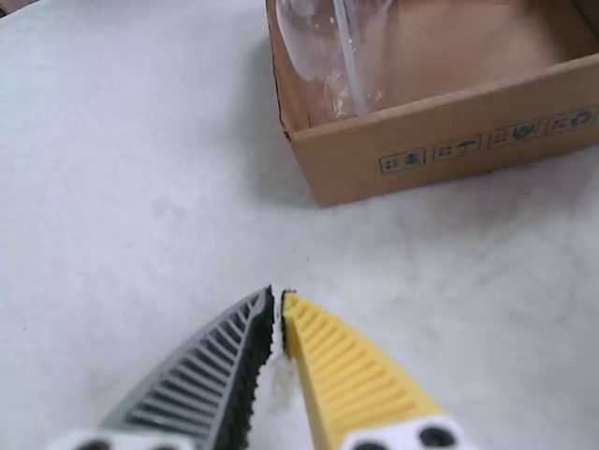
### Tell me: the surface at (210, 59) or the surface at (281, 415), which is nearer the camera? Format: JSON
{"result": "surface at (281, 415)"}

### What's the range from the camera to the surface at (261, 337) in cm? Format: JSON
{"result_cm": 11.6}

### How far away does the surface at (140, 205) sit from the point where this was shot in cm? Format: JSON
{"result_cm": 25.1}

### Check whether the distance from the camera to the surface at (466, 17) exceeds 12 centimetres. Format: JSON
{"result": true}

